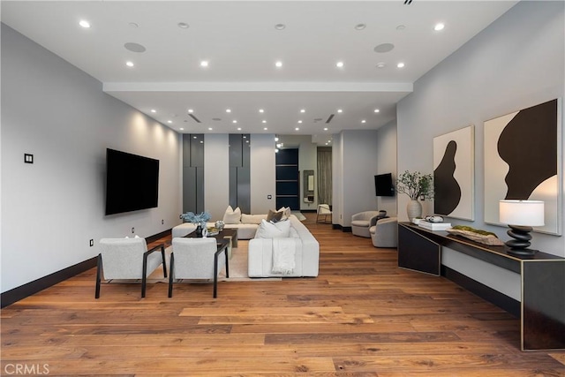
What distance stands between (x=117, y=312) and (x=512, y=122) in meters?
4.95

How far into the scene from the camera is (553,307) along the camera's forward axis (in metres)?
2.21

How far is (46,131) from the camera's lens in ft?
12.0

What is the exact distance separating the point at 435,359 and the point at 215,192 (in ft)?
25.7

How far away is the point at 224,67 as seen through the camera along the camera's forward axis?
4.27 metres

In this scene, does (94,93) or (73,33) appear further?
(94,93)

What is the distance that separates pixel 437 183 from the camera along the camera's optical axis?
4172 millimetres

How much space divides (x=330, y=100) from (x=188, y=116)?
374cm

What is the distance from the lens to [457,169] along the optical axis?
3.69m

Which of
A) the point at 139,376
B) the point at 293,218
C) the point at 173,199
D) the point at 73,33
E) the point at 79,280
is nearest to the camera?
the point at 139,376

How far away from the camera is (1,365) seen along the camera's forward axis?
6.83 feet

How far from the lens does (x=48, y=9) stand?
2857mm

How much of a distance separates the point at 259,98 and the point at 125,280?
4.03 m

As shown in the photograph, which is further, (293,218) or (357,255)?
(293,218)

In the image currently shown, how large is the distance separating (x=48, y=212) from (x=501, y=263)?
221 inches

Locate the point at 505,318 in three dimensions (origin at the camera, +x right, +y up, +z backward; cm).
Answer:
(244, -142, -280)

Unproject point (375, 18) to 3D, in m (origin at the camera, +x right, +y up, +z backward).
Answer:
(1.11, 2.02, -3.04)

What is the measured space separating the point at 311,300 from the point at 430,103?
3.79 metres

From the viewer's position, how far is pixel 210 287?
368cm

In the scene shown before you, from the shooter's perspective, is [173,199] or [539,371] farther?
[173,199]

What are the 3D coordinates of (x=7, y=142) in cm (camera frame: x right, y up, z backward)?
(-335, 56, -312)

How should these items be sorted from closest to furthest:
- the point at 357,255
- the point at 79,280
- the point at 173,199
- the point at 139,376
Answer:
the point at 139,376
the point at 79,280
the point at 357,255
the point at 173,199

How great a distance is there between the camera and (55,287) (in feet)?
12.1
